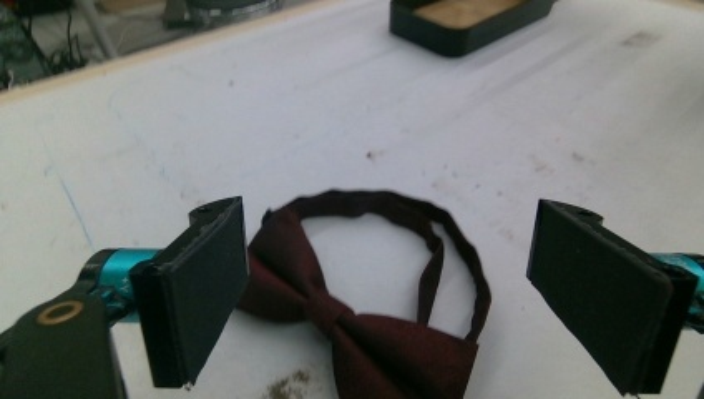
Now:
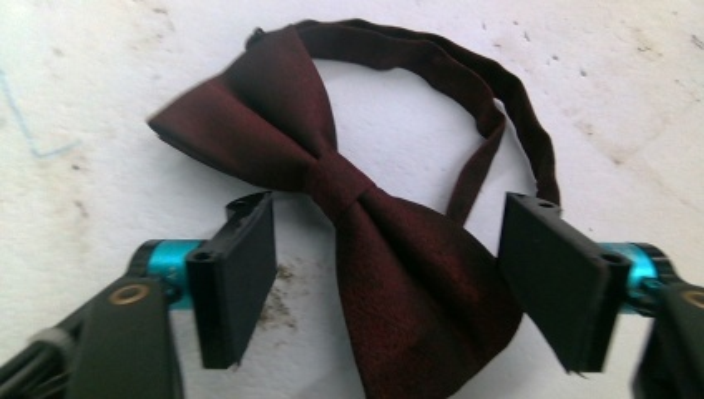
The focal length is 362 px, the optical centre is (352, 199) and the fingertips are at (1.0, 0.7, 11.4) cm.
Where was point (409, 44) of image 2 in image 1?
[371, 198]
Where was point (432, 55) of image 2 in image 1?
[387, 202]
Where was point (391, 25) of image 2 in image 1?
[355, 189]
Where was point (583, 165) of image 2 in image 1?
[509, 261]
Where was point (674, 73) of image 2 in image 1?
[565, 182]
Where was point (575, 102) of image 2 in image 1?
[496, 216]
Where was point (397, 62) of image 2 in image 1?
[366, 209]
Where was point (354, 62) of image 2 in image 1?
[335, 214]
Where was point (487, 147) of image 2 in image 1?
[434, 260]
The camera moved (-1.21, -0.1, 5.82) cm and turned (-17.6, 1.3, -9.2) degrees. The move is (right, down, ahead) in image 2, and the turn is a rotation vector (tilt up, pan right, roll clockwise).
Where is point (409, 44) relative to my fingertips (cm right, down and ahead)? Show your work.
Same point in image 1: (371, 198)
Lens distortion: small
With the camera's turn undone = (371, 198) rotated by (17.6, -1.3, 9.2) degrees = (373, 86)
Disparity in y = 86 - 44 = 42 px
Pixels from centre = 86 - 199 = -113 px
Depth = (focal length * move down - pixels from centre * move ahead) / disparity = (362 * (-0.1) - (-113) * 5.82) / 42 = (-36.2 - (-657.66)) / 42 = 621.46 / 42 = 14.8 cm
Right of the camera = (x - centre x) * depth / focal length = (409 - 352) * 14.8 / 362 = 2.3 cm
Down from the camera = (y - centre y) * depth / focal length = (44 - 199) * 14.8 / 362 = -6.3 cm
Offset = (right, down, depth) - fingertips = (2.3, -6.3, 14.8) - (1.0, 0.7, 11.4) = (1.3, -7.0, 3.4) cm
Between the fingers? no
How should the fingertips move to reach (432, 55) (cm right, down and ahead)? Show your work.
Same point in image 1: (387, 202)
Lens distortion: small
With the camera's turn undone = (387, 202) rotated by (17.6, -1.3, 9.2) degrees = (388, 93)
Disparity in x = 388 - 432 = -44 px
Pixels from centre = 388 - 352 = 36 px
Depth = (focal length * move right - pixels from centre * move ahead) / disparity = (362 * (-1.21) - 36 * 5.82) / (-44) = (-438.02 - 209.52) / (-44) = -647.54 / (-44) = 14.7 cm
Right of the camera = (x - centre x) * depth / focal length = (432 - 352) * 14.7 / 362 = 3.2 cm
Down from the camera = (y - centre y) * depth / focal length = (55 - 199) * 14.7 / 362 = -5.8 cm
Offset = (right, down, depth) - fingertips = (3.2, -5.8, 14.7) - (1.0, 0.7, 11.4) = (2.2, -6.5, 3.3) cm
Between the fingers? no
